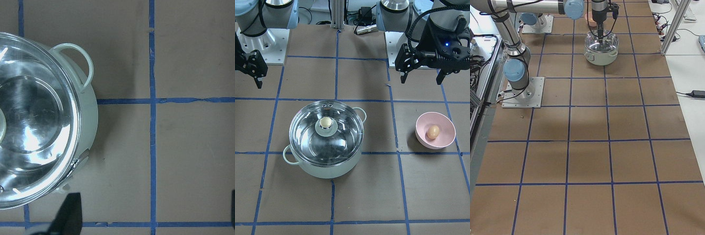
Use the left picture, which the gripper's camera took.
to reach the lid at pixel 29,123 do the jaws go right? No
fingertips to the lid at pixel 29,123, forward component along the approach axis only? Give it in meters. 0.266 m
